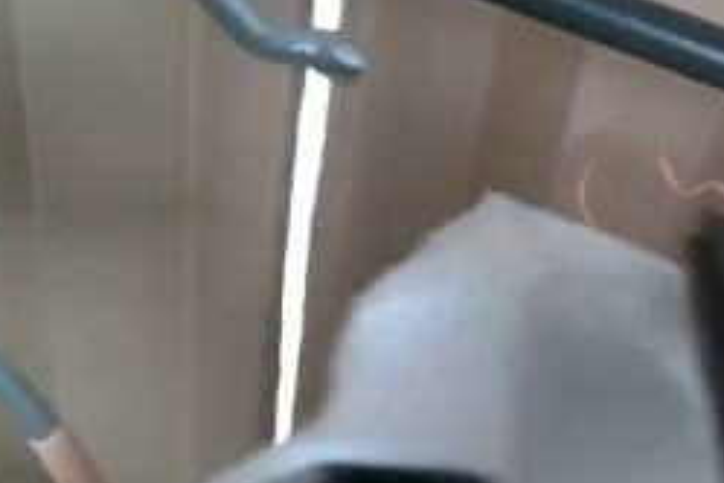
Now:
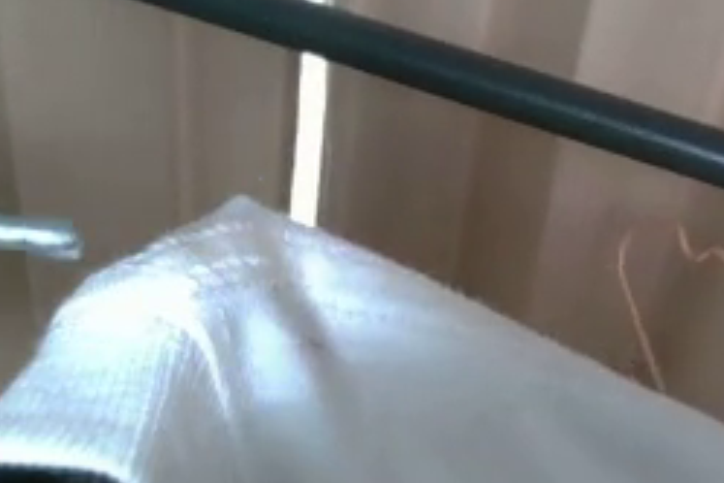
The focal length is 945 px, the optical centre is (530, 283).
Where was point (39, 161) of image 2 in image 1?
[45, 59]
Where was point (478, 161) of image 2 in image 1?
[502, 78]
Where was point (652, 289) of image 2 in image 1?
[674, 221]
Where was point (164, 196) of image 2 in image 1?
[174, 101]
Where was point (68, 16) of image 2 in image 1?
out of view
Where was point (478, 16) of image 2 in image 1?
out of view
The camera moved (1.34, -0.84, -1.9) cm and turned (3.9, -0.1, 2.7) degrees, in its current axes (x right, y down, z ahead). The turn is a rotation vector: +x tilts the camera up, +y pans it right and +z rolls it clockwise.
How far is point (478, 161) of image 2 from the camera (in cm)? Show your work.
Same point in image 1: (502, 78)
Lens distortion: small
With the camera's turn undone = (502, 78) rotated by (-3.9, 0.1, -2.7) degrees = (496, 146)
Shift in x = 496 - 478 = 18 px
Pixels from centre = 496 - 530 = -34 px
Depth = (focal length * move right - pixels from centre * move ahead) / shift = (945 * 1.34 - (-34) * (-1.9)) / 18 = (1266.3 - 64.6) / 18 = 1201.7 / 18 = 66.8 cm
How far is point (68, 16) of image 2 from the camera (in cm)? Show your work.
Same point in image 1: out of view, so can't triangulate
Estimated depth ~ 65.0 cm
